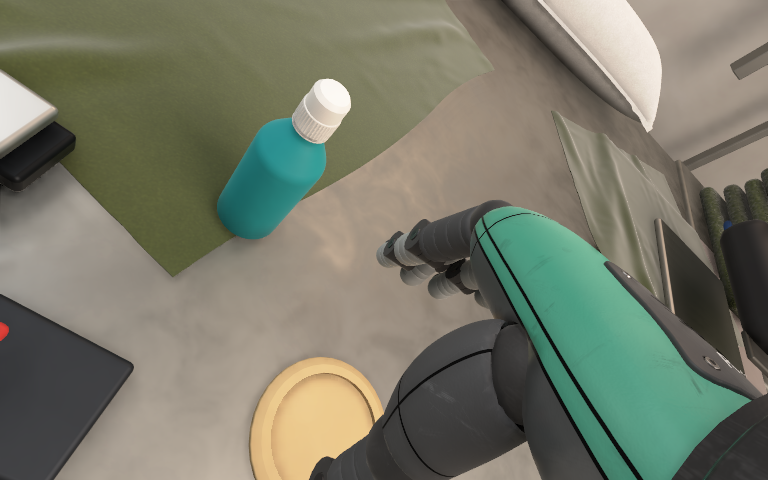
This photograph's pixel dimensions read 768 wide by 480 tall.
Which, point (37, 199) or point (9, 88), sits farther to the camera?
point (37, 199)

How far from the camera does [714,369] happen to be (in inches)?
3.01

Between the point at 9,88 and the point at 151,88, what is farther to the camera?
the point at 151,88

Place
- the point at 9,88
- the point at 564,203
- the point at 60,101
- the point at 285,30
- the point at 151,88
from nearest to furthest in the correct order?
1. the point at 9,88
2. the point at 60,101
3. the point at 151,88
4. the point at 285,30
5. the point at 564,203

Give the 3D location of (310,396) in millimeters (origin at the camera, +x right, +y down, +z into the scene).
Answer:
(-69, 146, 404)

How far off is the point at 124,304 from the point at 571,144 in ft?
3.11

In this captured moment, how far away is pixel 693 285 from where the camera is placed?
1.01 meters

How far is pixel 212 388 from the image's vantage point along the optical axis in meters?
0.36

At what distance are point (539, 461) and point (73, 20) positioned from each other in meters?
0.53

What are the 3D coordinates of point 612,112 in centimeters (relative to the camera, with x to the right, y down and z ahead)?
(68.1, -38.0, 129.2)

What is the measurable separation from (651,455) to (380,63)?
0.69 metres

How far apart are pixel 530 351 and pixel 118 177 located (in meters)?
0.40

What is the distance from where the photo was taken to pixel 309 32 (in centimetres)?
61.2

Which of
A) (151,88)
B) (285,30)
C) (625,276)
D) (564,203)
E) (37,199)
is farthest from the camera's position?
(564,203)

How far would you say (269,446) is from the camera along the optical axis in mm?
361

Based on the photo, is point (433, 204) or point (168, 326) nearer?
point (168, 326)

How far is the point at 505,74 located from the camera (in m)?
0.95

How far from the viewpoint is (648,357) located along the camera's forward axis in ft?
0.25

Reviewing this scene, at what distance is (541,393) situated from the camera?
0.08 meters

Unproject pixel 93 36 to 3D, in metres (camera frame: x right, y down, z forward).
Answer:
(-0.281, -0.197, 0.418)

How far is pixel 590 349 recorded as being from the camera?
80 mm

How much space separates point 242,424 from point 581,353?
13.73 inches

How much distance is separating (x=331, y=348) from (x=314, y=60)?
1.285ft
